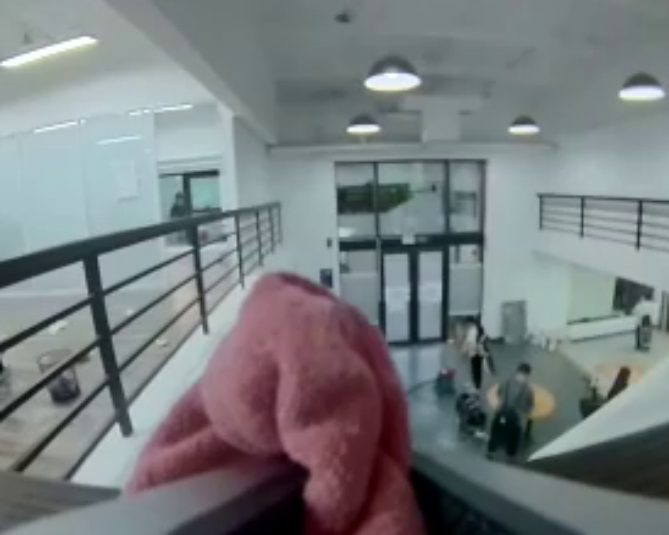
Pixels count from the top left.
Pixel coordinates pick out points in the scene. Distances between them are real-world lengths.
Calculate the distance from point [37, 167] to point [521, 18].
22.2ft
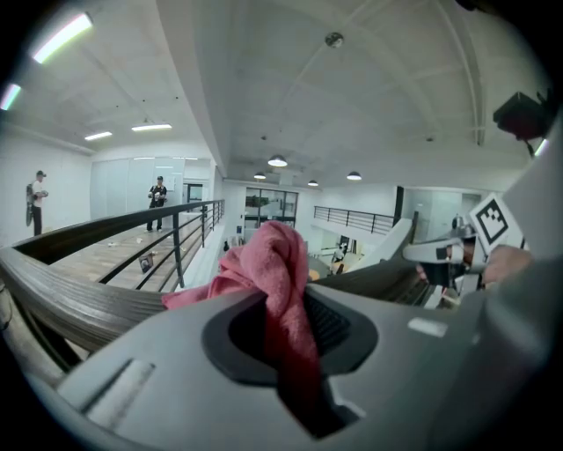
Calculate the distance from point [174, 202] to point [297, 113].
14.8ft
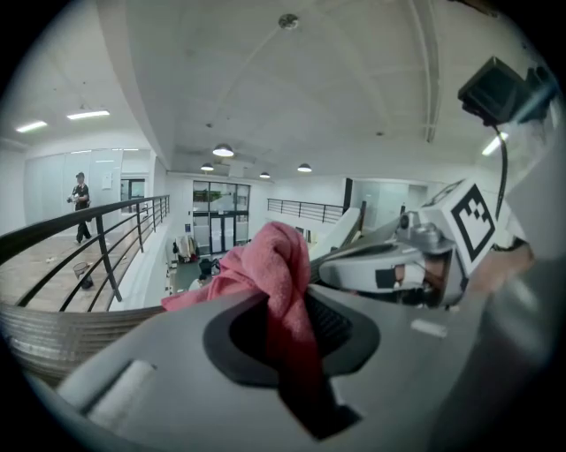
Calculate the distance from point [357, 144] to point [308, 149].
7.2ft
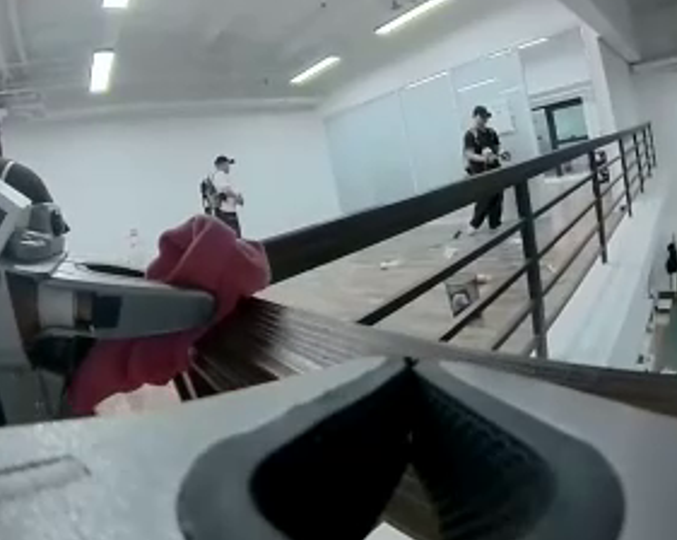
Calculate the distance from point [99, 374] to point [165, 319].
0.2ft
